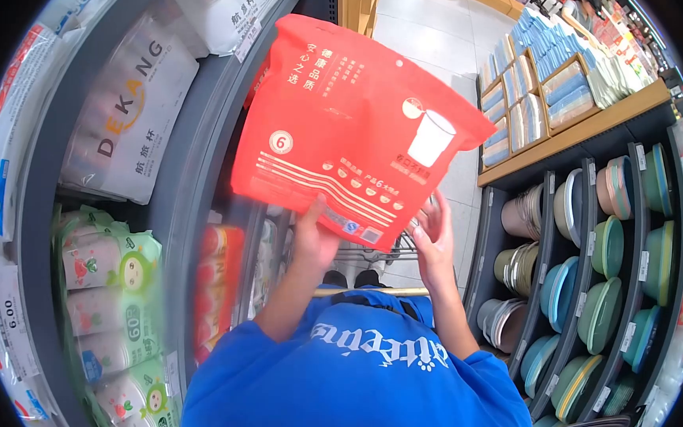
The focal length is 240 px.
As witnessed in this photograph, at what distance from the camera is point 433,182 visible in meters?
0.330

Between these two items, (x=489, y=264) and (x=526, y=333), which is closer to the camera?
(x=526, y=333)

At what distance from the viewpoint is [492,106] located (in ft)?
5.025

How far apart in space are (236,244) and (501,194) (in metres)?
1.760

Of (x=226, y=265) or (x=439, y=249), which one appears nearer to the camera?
(x=439, y=249)

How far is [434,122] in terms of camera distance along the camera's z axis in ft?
0.946

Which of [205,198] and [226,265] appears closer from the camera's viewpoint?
[205,198]

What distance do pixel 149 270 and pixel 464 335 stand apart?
0.554 meters

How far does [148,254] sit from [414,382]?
429 millimetres

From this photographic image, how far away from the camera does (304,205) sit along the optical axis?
357mm

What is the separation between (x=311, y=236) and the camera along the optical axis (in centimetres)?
36.9

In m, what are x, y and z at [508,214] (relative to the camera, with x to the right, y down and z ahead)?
(1.177, -0.013, 1.429)

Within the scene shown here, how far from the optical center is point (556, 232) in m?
0.938

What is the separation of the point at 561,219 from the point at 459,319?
107.6cm

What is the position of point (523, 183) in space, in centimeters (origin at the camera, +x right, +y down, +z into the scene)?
(118.5, -21.9, 125.4)

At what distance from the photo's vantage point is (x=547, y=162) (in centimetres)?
96.6

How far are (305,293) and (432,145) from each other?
0.307 m

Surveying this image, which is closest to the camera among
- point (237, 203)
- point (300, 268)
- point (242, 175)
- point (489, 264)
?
point (242, 175)

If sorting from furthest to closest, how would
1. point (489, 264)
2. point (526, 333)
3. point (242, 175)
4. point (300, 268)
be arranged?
point (489, 264), point (526, 333), point (300, 268), point (242, 175)

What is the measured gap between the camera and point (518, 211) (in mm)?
1295

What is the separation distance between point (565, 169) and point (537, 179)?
0.858ft

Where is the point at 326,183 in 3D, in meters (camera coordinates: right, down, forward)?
(-0.020, -0.042, 0.335)

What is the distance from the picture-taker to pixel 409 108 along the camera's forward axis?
0.277 meters
